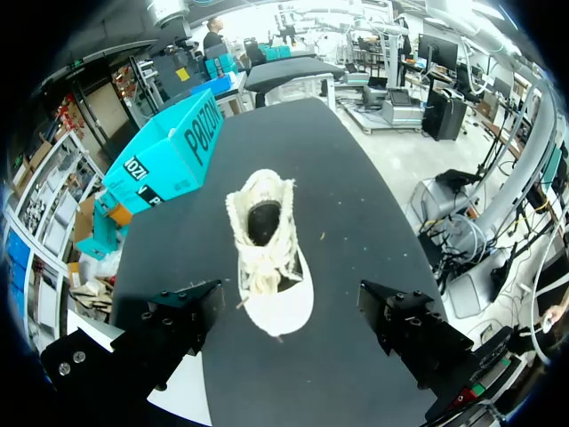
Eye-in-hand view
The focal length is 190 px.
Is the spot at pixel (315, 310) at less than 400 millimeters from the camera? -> yes
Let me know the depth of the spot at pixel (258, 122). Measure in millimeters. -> 571 millimeters or so.
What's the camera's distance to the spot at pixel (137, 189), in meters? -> It's about 0.368 meters away.
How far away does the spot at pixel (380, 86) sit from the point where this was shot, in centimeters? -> Roughly 169.2 centimeters from the viewpoint.
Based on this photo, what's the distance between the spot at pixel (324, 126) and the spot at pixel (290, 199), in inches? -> It's about 14.7 inches.
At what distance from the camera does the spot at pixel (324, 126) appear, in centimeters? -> About 48.7 centimeters from the camera.
